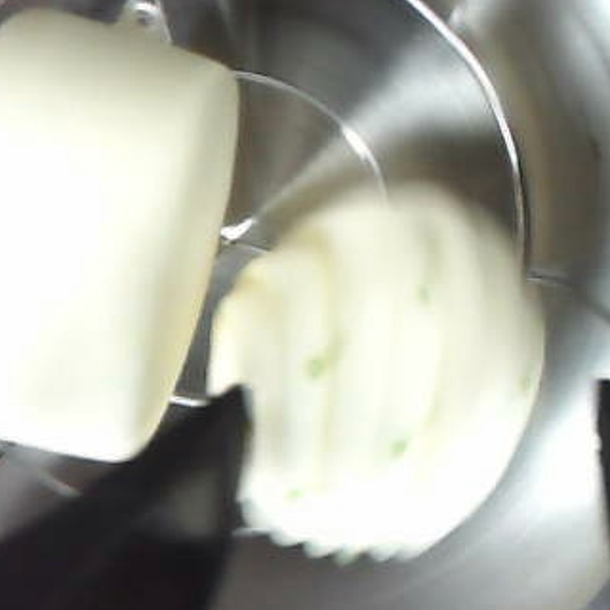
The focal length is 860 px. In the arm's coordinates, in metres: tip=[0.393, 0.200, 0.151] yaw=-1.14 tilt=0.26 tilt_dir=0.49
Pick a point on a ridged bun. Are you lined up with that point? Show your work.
Ridged bun: at (387, 370)
Going straight down, the gripper lands at: (426, 411)
Offset right in the image ≈ -0.005 m
Offset up in the image ≈ 0.006 m
Image right, in the arm's axes = (cos(yaw), sin(yaw)) = (cos(-1.14), sin(-1.14)) = (0.418, -0.909)
Image up, in the arm's axes = (-sin(yaw), cos(yaw)) = (0.909, 0.418)
Move = offset right × image right + offset up × image up = -0.005 × (0.418, -0.909) + 0.006 × (0.909, 0.418) = (0.003, 0.007) m
Target = tip + move = (0.393, 0.200) + (0.003, 0.007) = (0.396, 0.207) m
Length of the move = √(0.003² + 0.007²) = 0.008 m
Lined up (within 0.02 m)? 0.008 < 0.02, so yes
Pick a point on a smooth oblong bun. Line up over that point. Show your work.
Smooth oblong bun: at (50, 256)
Going straight down, the gripper lands at: (426, 411)
Offset right in the image ≈ -0.049 m
Offset up in the image ≈ 0.023 m
Image right, in the arm's axes = (cos(yaw), sin(yaw)) = (cos(-1.14), sin(-1.14)) = (0.418, -0.909)
Image up, in the arm's axes = (-sin(yaw), cos(yaw)) = (0.909, 0.418)
Move = offset right × image right + offset up × image up = -0.049 × (0.418, -0.909) + 0.023 × (0.909, 0.418) = (0.000, 0.054) m
Target = tip + move = (0.393, 0.200) + (0.000, 0.054) = (0.393, 0.254) m
Length of the move = √(0.000² + 0.054²) = 0.054 m
Lined up to begin with (within 0.02 m)? 0.054 ≥ 0.02, so no
